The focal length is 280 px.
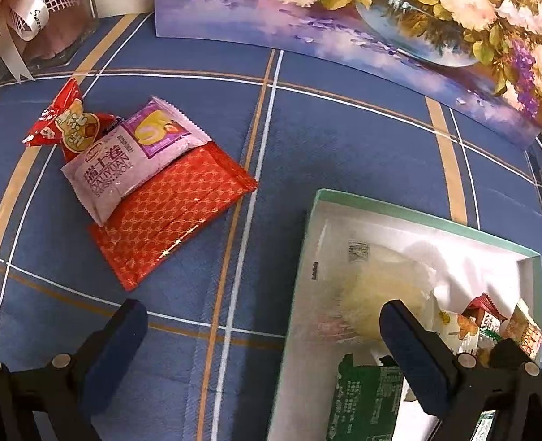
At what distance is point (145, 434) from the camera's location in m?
0.131

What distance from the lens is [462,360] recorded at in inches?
2.47

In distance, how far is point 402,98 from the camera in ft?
0.915

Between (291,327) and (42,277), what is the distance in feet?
0.628

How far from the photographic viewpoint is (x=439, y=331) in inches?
5.32

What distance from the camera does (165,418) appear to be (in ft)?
0.457

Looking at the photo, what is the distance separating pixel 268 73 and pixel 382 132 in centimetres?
13.1

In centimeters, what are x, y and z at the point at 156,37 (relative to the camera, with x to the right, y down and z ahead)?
(-14.2, -23.1, 26.7)

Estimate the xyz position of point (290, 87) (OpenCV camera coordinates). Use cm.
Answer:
(2.0, -13.3, 25.4)

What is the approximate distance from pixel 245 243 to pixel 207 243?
2.7 centimetres

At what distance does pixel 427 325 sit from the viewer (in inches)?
5.37

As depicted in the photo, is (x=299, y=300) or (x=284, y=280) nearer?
(x=299, y=300)

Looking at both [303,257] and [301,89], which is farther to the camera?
[301,89]

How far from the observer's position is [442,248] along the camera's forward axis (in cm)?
21.0

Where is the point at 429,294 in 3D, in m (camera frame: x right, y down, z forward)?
(0.098, 0.045, 0.145)

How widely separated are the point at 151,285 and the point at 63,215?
0.100 m

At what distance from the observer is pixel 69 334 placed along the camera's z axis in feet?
0.482

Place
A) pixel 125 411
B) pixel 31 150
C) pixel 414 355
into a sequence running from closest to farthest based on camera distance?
1. pixel 414 355
2. pixel 125 411
3. pixel 31 150

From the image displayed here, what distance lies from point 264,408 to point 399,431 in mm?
113

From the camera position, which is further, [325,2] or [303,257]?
[325,2]

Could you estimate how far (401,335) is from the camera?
0.289 ft

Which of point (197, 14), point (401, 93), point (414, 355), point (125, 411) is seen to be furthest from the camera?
point (401, 93)

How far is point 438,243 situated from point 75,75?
16.83 inches
